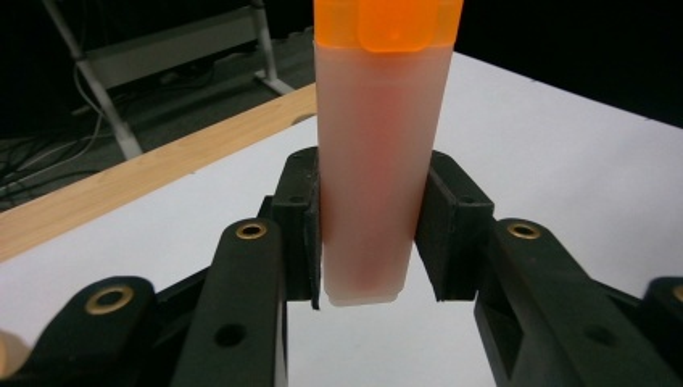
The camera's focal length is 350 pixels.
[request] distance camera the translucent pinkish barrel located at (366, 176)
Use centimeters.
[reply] The camera is 7.9 cm from the translucent pinkish barrel located at (366, 176).
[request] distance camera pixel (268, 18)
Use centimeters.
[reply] The camera is 211.4 cm from pixel (268, 18).
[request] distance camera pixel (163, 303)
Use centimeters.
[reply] The camera is 6.6 cm from pixel (163, 303).
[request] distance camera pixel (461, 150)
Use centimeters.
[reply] The camera is 34.4 cm from pixel (461, 150).
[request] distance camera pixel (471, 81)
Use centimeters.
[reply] The camera is 44.1 cm from pixel (471, 81).
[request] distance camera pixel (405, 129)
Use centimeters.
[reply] The camera is 7.4 cm from pixel (405, 129).
